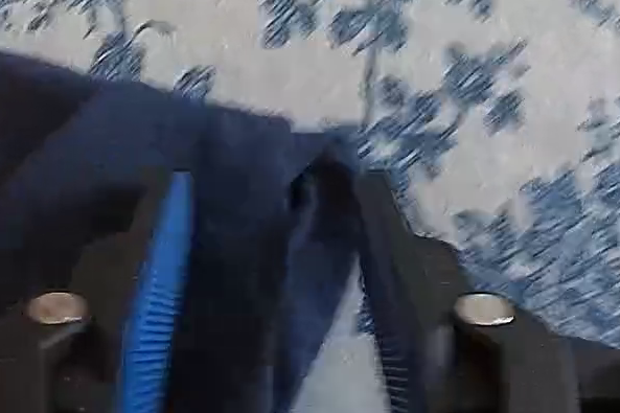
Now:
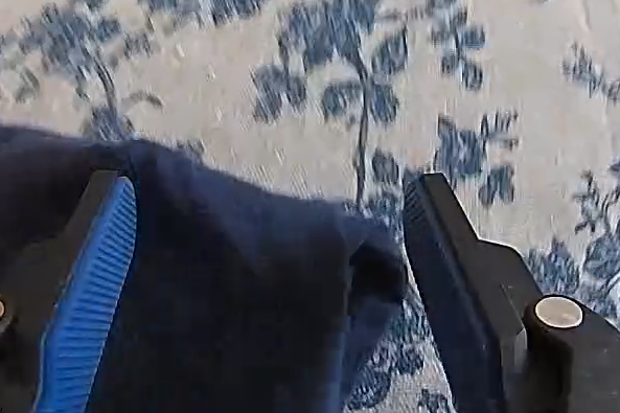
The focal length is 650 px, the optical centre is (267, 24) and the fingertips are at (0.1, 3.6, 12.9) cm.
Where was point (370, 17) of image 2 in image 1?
out of view
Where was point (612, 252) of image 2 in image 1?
out of view
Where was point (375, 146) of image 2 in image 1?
[384, 72]
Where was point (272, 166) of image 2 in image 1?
[280, 91]
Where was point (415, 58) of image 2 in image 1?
out of view
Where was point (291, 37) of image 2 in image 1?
out of view
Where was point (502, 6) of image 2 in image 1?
out of view
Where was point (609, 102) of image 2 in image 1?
[617, 35]
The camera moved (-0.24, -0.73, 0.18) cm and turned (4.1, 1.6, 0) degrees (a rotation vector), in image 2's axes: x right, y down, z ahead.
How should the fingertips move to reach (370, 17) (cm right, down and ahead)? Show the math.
Match in image 1: out of view, so can't triangulate
Depth ≈ 20.1 cm
Right of the camera = (x - centre x) × depth / focal length = (370 - 267) × 20.1 / 650 = 3.2 cm
Down from the camera = (y - centre y) × depth / focal length = (17 - 24) × 20.1 / 650 = -0.2 cm
Offset = (right, down, depth) - fingertips = (3.2, -0.2, 20.1) - (0.1, 3.6, 12.9) = (3.1, -3.8, 7.2) cm
Between the fingers? no
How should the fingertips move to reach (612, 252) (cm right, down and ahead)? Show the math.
Match in image 1: out of view, so can't triangulate
Depth ≈ 13.8 cm
Right of the camera ≈ 8.6 cm
Down from the camera ≈ 5.7 cm
Offset = (right, down, depth) - fingertips = (8.6, 5.7, 13.8) - (0.1, 3.6, 12.9) = (8.5, 2.1, 0.9) cm
Between the fingers? no
